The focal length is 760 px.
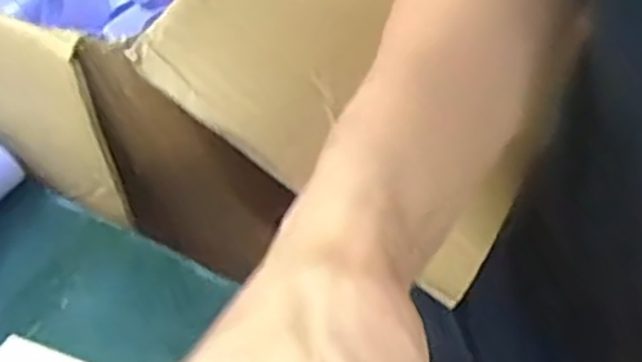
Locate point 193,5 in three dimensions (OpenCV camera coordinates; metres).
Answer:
(-0.057, -0.080, 0.355)

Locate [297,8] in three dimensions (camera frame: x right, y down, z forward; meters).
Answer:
(-0.012, -0.091, 0.402)

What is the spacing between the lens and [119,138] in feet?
1.332

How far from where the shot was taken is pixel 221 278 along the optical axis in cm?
40.0

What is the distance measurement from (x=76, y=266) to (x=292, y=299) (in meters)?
0.262

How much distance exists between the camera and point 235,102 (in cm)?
36.4

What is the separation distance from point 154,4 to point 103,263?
0.591 ft

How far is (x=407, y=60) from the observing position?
28.1 centimetres

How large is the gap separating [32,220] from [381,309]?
0.307 m

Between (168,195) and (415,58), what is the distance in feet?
0.685

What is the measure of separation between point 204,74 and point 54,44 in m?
0.063

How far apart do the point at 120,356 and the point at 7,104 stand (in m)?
0.138

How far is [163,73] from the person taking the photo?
1.144 ft

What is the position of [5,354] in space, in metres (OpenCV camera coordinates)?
(-0.144, 0.080, 0.396)

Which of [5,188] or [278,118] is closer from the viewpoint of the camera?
[278,118]

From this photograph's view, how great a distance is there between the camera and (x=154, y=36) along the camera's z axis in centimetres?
34.6

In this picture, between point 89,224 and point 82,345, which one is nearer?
point 82,345

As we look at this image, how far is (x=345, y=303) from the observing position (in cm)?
18.4

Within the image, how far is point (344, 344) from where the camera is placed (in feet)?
0.568

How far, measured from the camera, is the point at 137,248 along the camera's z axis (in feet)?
1.382
